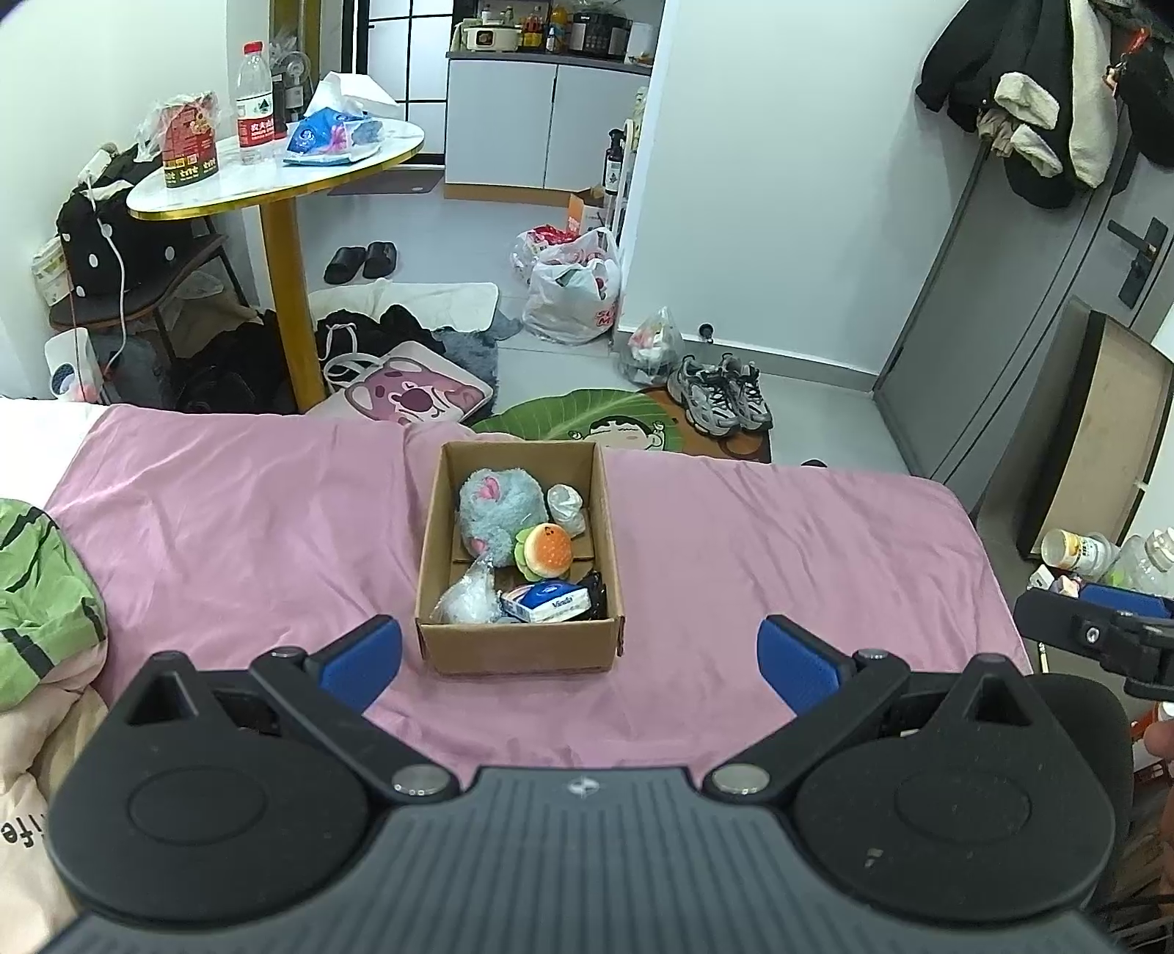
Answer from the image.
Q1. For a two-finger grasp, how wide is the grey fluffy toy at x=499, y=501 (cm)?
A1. 8.0 cm

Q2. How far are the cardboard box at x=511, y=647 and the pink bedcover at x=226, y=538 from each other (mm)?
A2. 342 mm

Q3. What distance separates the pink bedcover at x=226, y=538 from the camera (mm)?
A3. 486 mm

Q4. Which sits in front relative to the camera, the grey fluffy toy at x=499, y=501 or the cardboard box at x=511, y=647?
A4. the cardboard box

